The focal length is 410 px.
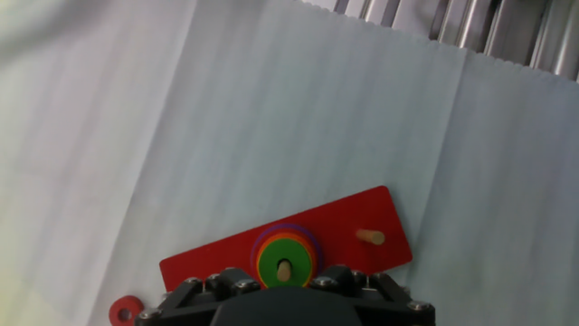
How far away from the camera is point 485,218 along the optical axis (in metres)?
0.317

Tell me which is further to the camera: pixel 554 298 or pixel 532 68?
pixel 532 68

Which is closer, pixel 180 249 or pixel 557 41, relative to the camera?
pixel 180 249

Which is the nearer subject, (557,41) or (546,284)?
(546,284)

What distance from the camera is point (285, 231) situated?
286 mm

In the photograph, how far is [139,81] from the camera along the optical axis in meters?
0.327

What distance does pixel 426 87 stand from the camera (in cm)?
32.9

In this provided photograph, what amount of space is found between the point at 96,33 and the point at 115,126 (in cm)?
7.7

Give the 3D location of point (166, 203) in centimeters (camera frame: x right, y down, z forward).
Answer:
(-9.8, 3.4, 31.7)

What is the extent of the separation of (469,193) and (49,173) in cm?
32.6

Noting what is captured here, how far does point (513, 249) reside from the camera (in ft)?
1.031

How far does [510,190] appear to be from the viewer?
0.320 meters

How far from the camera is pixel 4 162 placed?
0.318 meters

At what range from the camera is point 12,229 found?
0.313 metres

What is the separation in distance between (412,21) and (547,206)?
18.1cm

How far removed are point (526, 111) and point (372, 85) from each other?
12.5 centimetres

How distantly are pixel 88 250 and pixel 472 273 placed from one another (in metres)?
0.293

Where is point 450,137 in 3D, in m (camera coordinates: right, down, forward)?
(0.125, -0.017, 0.324)

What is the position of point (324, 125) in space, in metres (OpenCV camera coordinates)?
(0.025, -0.027, 0.324)

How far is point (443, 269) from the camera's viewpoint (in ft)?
1.024

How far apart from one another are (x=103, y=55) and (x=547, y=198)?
368 mm
